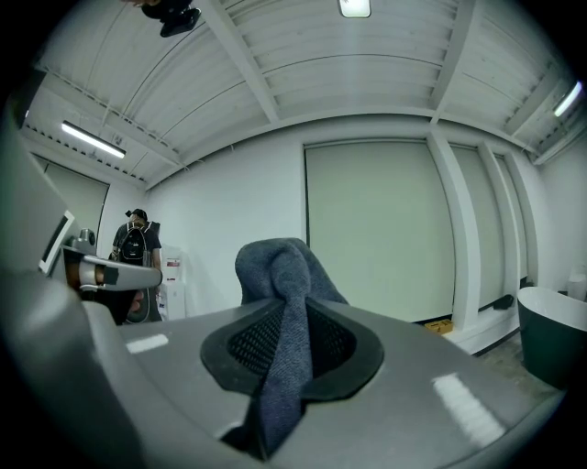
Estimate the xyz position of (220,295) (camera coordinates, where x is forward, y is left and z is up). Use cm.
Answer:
(127.7, 80.6, -67.3)

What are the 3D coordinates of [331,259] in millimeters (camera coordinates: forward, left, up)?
(1240, -322, -257)

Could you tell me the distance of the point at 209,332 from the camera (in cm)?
5.4

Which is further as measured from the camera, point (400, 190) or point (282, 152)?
point (282, 152)

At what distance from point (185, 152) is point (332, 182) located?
2374mm

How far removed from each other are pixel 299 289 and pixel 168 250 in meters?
2.00

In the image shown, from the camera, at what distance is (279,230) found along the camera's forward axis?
121.9cm

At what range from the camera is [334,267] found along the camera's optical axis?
4.008 feet

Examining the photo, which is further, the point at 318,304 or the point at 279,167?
the point at 279,167

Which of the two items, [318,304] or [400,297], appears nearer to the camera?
[318,304]

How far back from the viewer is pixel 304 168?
4.702 ft

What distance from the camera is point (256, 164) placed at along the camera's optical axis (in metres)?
1.44

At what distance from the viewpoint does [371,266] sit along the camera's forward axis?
3.680ft

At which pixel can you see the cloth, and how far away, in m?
(280, 266), 0.116 m

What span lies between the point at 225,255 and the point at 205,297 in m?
0.59

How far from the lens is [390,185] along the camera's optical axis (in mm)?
1163

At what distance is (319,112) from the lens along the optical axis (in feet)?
3.70

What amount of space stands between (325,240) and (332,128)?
119.4 centimetres
